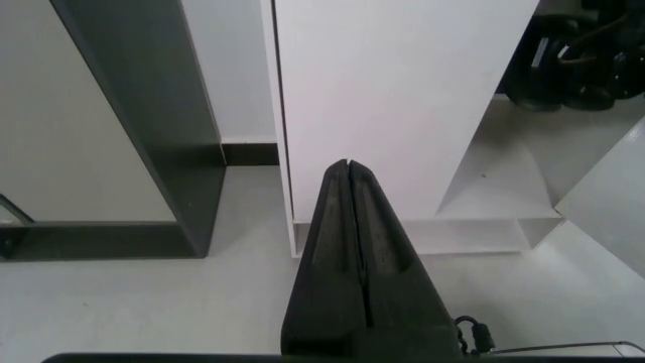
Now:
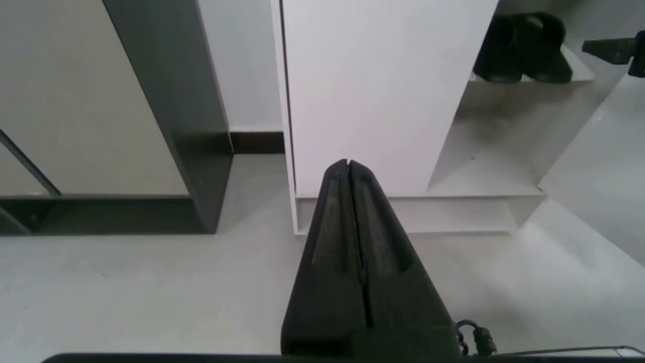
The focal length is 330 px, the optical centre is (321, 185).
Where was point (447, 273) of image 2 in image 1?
[457, 300]
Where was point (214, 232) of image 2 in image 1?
[205, 255]
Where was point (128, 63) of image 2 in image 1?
[98, 85]
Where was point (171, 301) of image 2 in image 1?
[159, 336]
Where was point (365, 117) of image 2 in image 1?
[371, 142]
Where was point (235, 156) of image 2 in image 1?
[228, 169]
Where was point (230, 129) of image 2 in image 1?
[221, 140]
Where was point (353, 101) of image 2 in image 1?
[358, 125]
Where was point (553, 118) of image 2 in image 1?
[575, 135]
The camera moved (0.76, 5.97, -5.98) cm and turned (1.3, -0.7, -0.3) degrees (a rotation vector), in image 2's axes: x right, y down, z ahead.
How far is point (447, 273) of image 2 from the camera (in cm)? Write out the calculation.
Same point in image 1: (457, 300)
Lens distortion: small
Without the rotation = (457, 300) rotated by (-1.3, 0.7, 0.3) degrees = (462, 310)
Shift in y = 310 − 273 = 37 px
Pixels from centre = 310 − 185 = 125 px
Depth = (focal length × move down − pixels from centre × move ahead) ÷ shift = (330 × 5.97 − 125 × (-5.98)) ÷ 37 = (1970.1 − (-747.5)) ÷ 37 = 2717.6 ÷ 37 = 73.4 cm
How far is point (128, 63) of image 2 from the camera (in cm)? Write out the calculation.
Same point in image 1: (98, 85)
Lens distortion: small
Without the rotation = (98, 85) rotated by (-1.3, 0.7, 0.3) degrees = (106, 93)
Shift in y = 93 − 63 = 30 px
Pixels from centre = 93 − 185 = -92 px
Depth = (focal length × move down − pixels from centre × move ahead) ÷ shift = (330 × 5.97 − (-92) × (-5.98)) ÷ 30 = (1970.1 − 550.16) ÷ 30 = 1419.94 ÷ 30 = 47.3 cm
